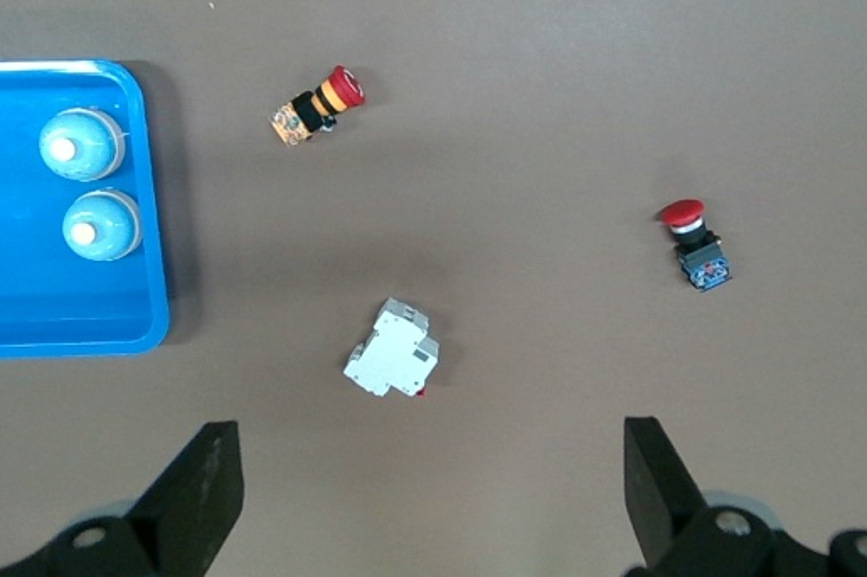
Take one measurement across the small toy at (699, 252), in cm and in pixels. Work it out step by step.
Real span ≈ 8.3 cm
Opposite edges: (678, 200), (714, 286)
Span in the image = sqrt((714 - 678)^2 + (286 - 200)^2) = 93 px
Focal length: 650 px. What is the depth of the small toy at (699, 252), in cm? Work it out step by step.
Depth = focal length * real span / span in the image = 650 * 8.3 / 93 = 58.0 cm
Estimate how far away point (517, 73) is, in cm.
57.4
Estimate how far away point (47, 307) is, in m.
0.61
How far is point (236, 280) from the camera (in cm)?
60.8
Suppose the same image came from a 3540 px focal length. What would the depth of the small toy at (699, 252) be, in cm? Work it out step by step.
Depth = focal length * real span / span in the image = 3540 * 8.3 / 93 = 315.9 cm
